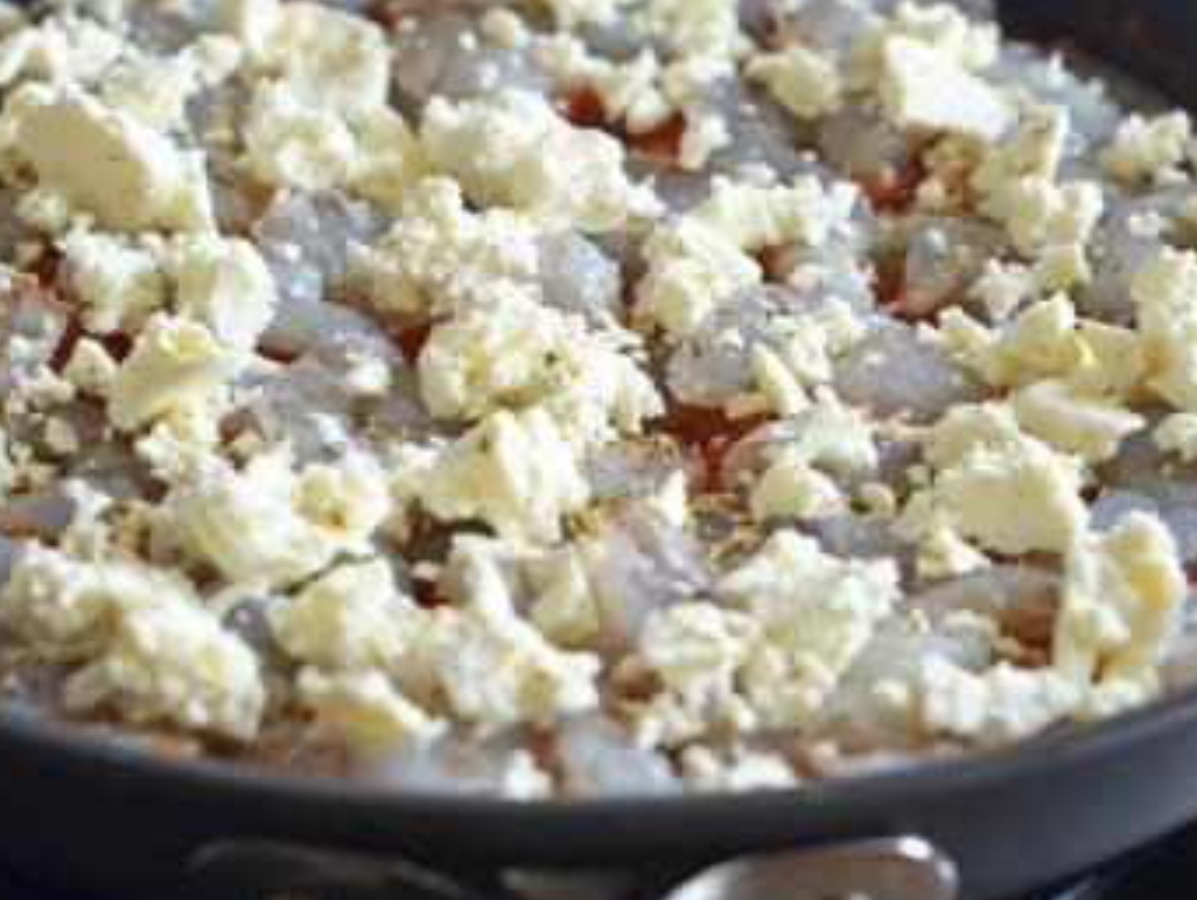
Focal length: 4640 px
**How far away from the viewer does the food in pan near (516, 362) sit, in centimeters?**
63.1

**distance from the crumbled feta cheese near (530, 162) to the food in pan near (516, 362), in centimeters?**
5.2

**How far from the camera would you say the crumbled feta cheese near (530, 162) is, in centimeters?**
67.5

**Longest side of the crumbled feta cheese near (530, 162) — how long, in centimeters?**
3.6

